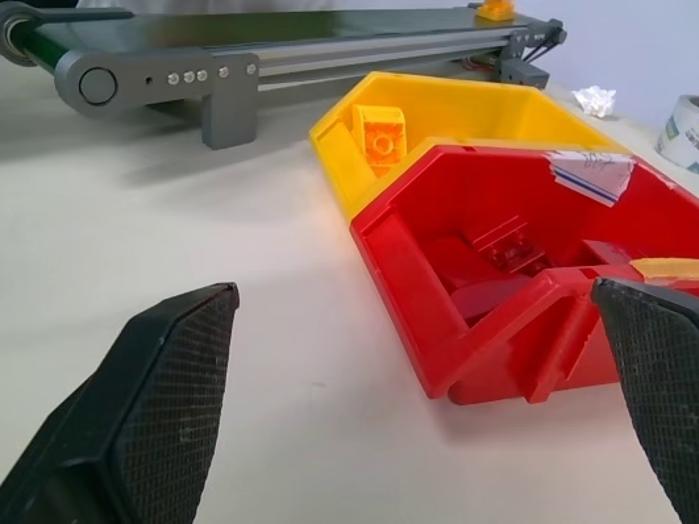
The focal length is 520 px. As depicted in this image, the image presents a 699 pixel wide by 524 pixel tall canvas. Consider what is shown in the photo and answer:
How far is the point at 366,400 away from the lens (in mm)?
221

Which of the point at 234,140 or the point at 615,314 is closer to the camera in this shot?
the point at 615,314

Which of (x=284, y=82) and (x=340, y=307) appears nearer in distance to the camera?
(x=340, y=307)

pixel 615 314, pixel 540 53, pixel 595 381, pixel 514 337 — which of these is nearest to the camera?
pixel 615 314

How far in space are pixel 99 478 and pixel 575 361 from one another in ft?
0.605

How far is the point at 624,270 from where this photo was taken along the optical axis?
18.8cm

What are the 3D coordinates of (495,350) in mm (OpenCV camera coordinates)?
(55, 34, 195)

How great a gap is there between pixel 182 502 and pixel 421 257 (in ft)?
0.576

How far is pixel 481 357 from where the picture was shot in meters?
0.182

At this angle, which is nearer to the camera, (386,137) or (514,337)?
(514,337)

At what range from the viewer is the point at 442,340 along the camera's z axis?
196 mm

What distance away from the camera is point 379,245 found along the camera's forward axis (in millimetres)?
259

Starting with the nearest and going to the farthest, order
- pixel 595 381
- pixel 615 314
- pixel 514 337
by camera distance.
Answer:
pixel 615 314
pixel 514 337
pixel 595 381

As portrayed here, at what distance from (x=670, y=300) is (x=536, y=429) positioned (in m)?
0.157

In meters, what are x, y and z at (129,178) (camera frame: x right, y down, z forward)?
(-0.140, -0.053, 0.336)

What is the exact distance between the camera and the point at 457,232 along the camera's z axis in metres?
0.286

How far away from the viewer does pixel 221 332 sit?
9.3 centimetres

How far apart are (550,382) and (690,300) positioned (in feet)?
0.455

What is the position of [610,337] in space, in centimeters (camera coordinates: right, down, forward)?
(5.0, 1.4, 9.7)

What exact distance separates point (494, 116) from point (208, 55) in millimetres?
214

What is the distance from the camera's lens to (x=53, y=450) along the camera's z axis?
5.8 centimetres

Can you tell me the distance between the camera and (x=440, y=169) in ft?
0.864

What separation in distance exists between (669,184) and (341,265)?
19.2 cm
